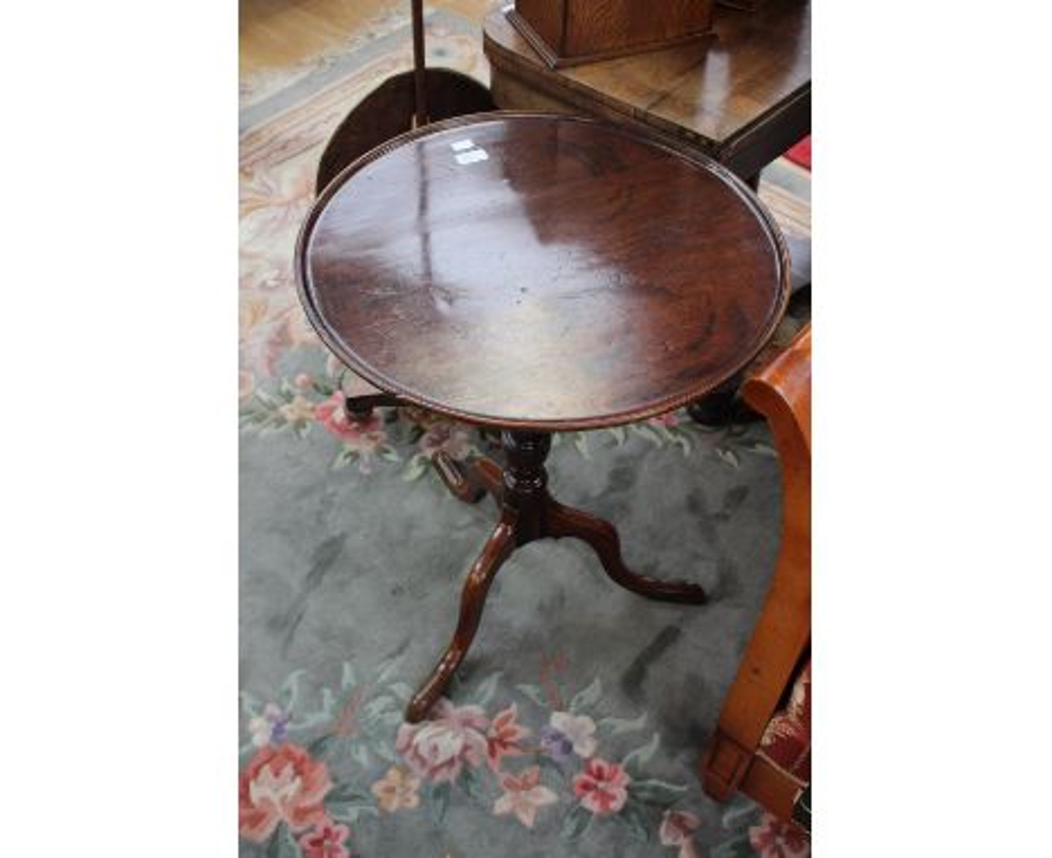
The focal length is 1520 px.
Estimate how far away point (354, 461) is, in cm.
266.1
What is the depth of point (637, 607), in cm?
244.6
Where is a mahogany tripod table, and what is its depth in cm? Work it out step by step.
Position in the image: (540, 302)
Edge pixels: (342, 360), (778, 234)
Span in pixels = sqrt((778 - 342)**2 + (360 - 234)**2) = 454 px
Real span ~ 59.0 cm
Distance = focal length * real span / span in pixels = 1520 * 59.0 / 454 = 197.5 cm
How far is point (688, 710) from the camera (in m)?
2.32
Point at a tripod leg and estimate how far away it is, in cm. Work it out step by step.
Position in the image: (468, 616)
Edge pixels: (414, 722), (513, 515)
Span in pixels = sqrt((513 - 414)**2 + (722 - 515)**2) = 229 px
Real span ~ 34.2 cm
Distance = focal length * real span / span in pixels = 1520 * 34.2 / 229 = 227.0 cm
